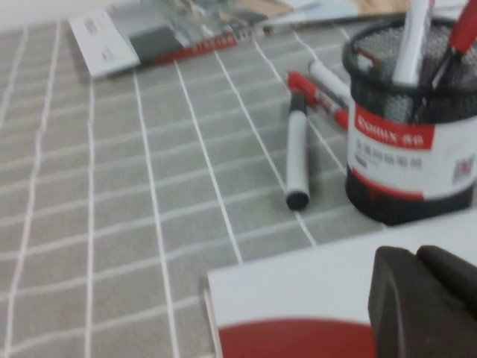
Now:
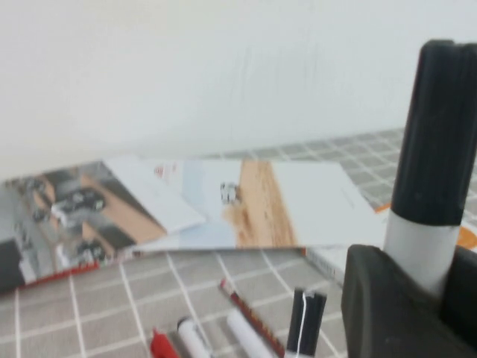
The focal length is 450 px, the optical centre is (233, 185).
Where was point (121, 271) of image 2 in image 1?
[255, 44]
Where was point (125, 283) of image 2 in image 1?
[259, 51]
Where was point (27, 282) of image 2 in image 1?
[183, 45]
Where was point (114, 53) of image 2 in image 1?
out of view
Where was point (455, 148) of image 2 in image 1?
out of view
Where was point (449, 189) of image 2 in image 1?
moved
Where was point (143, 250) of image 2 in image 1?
[273, 25]
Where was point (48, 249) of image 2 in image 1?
[195, 28]
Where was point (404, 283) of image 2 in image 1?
on the gripper
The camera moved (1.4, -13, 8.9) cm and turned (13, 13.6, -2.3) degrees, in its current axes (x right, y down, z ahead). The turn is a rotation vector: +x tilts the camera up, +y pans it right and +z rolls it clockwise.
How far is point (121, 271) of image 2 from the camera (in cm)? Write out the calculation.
Same point in image 1: (255, 44)
Lens distortion: small
With the camera's turn undone = (255, 44) rotated by (-13, -13.6, 2.3) degrees = (152, 148)
Disparity in y = 148 - 271 = -123 px
Pixels from centre = 148 - 185 = -37 px
Depth = (focal length × move down - pixels from centre × move ahead) / disparity = (450 × (-13) - (-37) × 8.9) / (-123) = (-5850 - (-329.3)) / (-123) = -5520.7 / (-123) = 44.9 cm
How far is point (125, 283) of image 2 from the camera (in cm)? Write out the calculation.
Same point in image 1: (259, 51)
Lens distortion: small
With the camera's turn undone = (259, 51) rotated by (-13, -13.6, 2.3) degrees = (155, 155)
Disparity in y = 155 - 283 = -128 px
Pixels from centre = 155 - 185 = -30 px
Depth = (focal length × move down - pixels from centre × move ahead) / disparity = (450 × (-13) - (-30) × 8.9) / (-128) = (-5850 - (-267)) / (-128) = -5583 / (-128) = 43.6 cm
